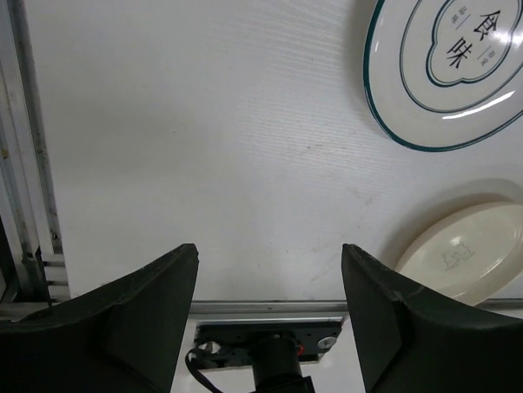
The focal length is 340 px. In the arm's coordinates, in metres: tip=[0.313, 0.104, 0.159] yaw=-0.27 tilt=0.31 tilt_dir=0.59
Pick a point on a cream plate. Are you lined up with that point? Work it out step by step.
Cream plate: at (454, 69)
Spot straight below the gripper: (234, 121)
Offset right in the picture ≈ 0.175 m
Offset up in the picture ≈ 0.030 m
Picture right, in the arm's axes = (cos(yaw), sin(yaw)) = (cos(-0.27), sin(-0.27)) = (0.964, -0.267)
Picture up, in the arm's axes = (-sin(yaw), cos(yaw)) = (0.267, 0.964)
Move = offset right * picture right + offset up * picture up = 0.175 * (0.964, -0.267) + 0.030 * (0.267, 0.964) = (0.177, -0.018) m
New position = tip + move = (0.313, 0.104) + (0.177, -0.018) = (0.490, 0.086) m
Distance to move = sqrt(0.177^2 + (-0.018)^2) = 0.178 m
Lined up (within 0.02 m)? 0.178 >= 0.02, so no
